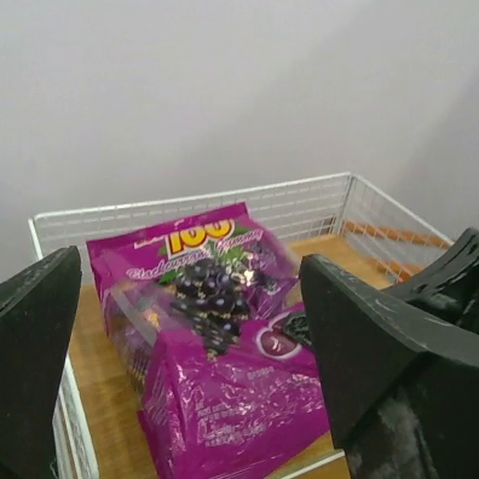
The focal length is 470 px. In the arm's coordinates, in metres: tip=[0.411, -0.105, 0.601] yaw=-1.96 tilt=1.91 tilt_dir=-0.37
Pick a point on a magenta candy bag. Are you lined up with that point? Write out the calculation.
Magenta candy bag: at (197, 289)
Where the gripper would land if lowered straight down: (169, 467)
Gap right in the picture ≈ 0.013 m
Gap up in the picture ≈ 0.114 m
Picture right, in the arm's axes = (cos(yaw), sin(yaw)) = (cos(-1.96), sin(-1.96)) = (-0.379, -0.925)
Picture up, in the arm's axes = (-sin(yaw), cos(yaw)) = (0.925, -0.379)
Move = gap right × picture right + gap up × picture up = 0.013 × (-0.379, -0.925) + 0.114 × (0.925, -0.379) = (0.101, -0.055) m
Goal = tip + move = (0.411, -0.105) + (0.101, -0.055) = (0.512, -0.160) m
Distance to move = √(0.101² + (-0.055)²) = 0.115 m
Lined up (within 0.02 m)? 0.115 ≥ 0.02, so no
